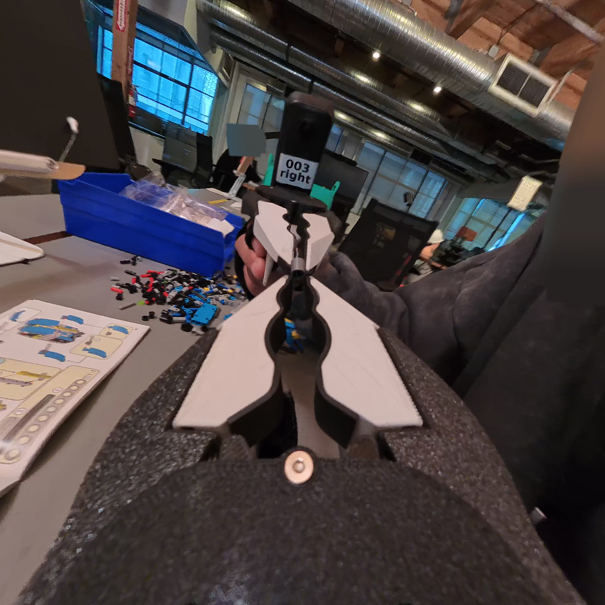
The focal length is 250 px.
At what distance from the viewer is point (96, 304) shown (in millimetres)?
331

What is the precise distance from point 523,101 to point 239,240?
4.258 meters

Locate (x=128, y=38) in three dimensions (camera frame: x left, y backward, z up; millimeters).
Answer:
(2123, -3089, 3212)

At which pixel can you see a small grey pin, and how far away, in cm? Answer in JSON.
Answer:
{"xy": [298, 262], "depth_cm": 14.1}

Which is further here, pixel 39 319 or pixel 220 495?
pixel 39 319

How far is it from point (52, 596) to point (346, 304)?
10.1 cm

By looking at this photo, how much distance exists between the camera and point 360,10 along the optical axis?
2.642 metres

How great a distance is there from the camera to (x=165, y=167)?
171.4cm

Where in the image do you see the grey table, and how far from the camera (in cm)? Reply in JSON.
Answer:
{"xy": [81, 278], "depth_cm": 36.6}

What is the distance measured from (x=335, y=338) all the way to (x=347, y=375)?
17 millimetres

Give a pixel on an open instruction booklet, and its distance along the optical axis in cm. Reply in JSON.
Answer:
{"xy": [59, 366], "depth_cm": 23.1}

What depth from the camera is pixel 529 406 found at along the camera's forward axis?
24.3 centimetres

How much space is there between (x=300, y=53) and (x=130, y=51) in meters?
2.517

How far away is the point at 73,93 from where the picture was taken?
35.6 cm

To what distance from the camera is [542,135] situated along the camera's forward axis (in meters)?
3.258

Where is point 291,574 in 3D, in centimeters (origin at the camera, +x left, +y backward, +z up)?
(0.2, -3.9, -4.2)

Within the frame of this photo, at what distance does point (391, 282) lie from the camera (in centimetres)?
133.5

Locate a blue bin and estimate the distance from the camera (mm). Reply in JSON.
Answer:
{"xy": [141, 226], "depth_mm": 458}

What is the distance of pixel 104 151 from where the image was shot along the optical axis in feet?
1.337

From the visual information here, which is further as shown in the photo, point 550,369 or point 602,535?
point 550,369

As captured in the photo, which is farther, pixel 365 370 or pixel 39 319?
pixel 39 319
